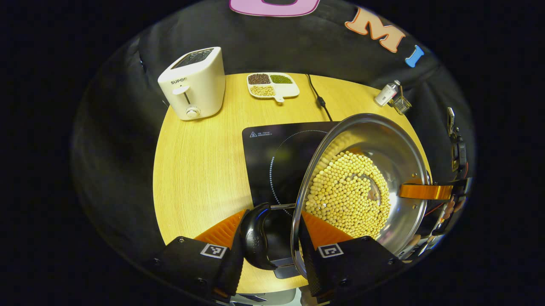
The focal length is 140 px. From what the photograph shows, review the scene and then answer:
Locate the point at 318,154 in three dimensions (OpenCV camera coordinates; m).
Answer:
(0.044, -0.002, 0.126)

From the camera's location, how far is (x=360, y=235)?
155 millimetres

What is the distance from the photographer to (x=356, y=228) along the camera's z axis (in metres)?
0.161

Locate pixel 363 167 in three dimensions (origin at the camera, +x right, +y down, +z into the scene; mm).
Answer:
(154, 20, 195)

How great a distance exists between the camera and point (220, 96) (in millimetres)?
288

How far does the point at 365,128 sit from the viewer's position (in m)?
0.155

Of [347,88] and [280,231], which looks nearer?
[280,231]

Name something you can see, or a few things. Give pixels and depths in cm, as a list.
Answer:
- pot (366, 182): 18.9 cm
- induction cooktop (276, 161): 23.1 cm

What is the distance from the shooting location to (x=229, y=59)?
1.064 feet

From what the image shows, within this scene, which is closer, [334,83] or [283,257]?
[283,257]

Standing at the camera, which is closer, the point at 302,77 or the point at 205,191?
the point at 205,191

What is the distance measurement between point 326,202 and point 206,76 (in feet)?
1.032

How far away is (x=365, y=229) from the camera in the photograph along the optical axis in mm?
158

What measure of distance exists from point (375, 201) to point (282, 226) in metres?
0.171

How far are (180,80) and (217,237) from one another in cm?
27.8

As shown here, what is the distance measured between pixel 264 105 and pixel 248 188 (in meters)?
0.245

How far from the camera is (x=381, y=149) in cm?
18.1

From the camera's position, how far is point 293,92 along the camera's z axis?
1.217 ft
